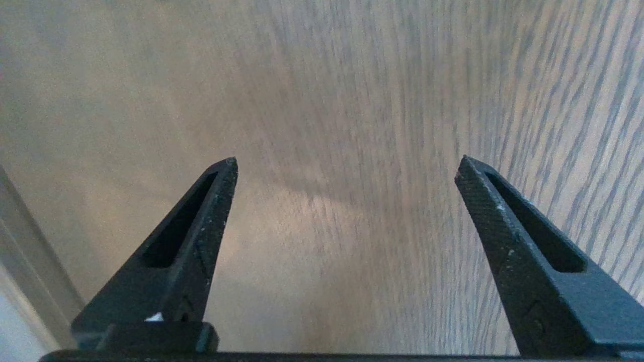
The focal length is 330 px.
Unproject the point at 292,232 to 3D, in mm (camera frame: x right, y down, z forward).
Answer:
(-26, 43, 287)

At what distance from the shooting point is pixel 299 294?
1.052 feet

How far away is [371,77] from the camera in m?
0.197

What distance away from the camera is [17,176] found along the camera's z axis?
1.535 feet

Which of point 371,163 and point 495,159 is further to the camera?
point 371,163

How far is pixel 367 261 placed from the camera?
264mm

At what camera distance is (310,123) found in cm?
22.9

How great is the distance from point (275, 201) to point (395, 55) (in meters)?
0.153

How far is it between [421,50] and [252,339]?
0.373m

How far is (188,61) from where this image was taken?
0.250 meters

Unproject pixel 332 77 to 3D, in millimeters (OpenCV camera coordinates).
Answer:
(7, -69, 207)

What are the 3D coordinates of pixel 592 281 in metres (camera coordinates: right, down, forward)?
(0.059, 0.021, 0.070)

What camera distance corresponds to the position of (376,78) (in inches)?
7.70

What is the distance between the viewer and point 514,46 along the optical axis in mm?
159

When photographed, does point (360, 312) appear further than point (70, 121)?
No

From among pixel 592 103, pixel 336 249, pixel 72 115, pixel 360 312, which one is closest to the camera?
pixel 592 103

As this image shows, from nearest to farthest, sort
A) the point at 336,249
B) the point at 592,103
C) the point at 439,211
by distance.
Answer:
1. the point at 592,103
2. the point at 439,211
3. the point at 336,249

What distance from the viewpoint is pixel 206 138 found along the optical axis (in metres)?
0.280

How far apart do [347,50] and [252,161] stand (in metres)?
0.121

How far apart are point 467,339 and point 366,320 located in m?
0.085

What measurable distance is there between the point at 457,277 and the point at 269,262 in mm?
172

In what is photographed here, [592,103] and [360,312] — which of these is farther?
[360,312]

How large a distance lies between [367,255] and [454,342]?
100 millimetres
